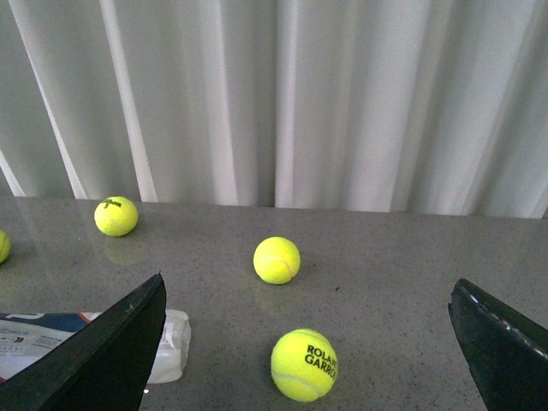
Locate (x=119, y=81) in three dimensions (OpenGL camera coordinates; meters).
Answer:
(-0.261, 0.216, -0.570)

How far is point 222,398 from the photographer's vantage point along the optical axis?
350 mm

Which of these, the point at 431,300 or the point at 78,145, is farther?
the point at 78,145

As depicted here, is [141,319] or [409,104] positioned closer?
[141,319]

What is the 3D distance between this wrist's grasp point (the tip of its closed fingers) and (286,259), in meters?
0.376

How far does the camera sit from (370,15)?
519mm

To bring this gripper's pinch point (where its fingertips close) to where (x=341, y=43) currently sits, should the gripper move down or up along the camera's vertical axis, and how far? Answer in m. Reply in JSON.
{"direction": "up", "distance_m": 0.291}

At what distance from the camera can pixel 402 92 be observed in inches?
21.95

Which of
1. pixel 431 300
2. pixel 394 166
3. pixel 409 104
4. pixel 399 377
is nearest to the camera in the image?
pixel 399 377

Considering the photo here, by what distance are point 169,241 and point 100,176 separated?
24.7 centimetres

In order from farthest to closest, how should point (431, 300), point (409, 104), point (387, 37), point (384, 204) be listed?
1. point (384, 204)
2. point (409, 104)
3. point (387, 37)
4. point (431, 300)

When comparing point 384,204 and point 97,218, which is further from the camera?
point 384,204

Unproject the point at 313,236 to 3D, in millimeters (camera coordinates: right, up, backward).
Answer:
(70, -48, -609)

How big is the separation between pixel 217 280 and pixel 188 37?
39.4 cm

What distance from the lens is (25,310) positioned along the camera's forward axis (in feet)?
1.494

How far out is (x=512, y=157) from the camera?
643 mm

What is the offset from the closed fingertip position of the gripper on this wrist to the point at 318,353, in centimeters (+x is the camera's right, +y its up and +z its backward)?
(3.5, -11.5, -22.5)

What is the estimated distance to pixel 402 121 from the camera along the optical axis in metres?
0.584

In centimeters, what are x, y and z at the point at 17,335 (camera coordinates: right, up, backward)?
(-26.8, -13.1, -35.2)

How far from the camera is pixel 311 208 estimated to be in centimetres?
71.3

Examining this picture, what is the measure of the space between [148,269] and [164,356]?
0.707ft

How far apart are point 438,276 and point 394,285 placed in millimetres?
78

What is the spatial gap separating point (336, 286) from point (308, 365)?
191mm

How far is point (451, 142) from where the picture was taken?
2.038 ft

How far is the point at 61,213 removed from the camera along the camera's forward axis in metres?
0.677

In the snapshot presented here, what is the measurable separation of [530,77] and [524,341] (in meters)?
0.660

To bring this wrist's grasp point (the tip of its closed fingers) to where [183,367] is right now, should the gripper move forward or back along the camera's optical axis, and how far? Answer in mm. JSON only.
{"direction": "forward", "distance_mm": 276}
